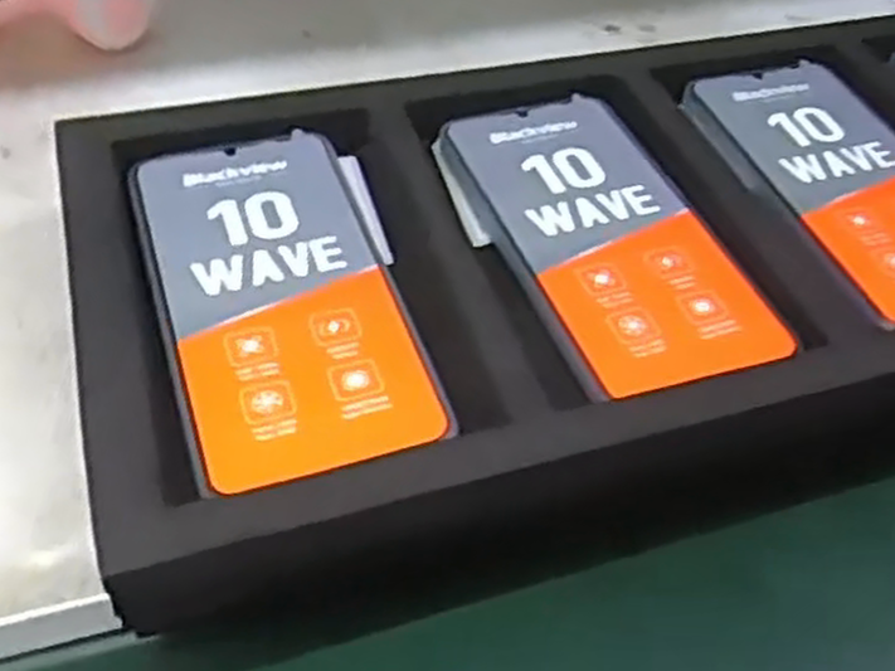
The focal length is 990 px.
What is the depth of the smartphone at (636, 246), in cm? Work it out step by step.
Edges: (489, 113), (707, 377)
True size parallel to the image plane ~ 13.2 cm
Size in the image = sqrt((707 - 489)**2 + (377 - 113)**2) = 342 px
Depth = focal length * true size / size in the image = 990 * 13.2 / 342 = 38.2 cm
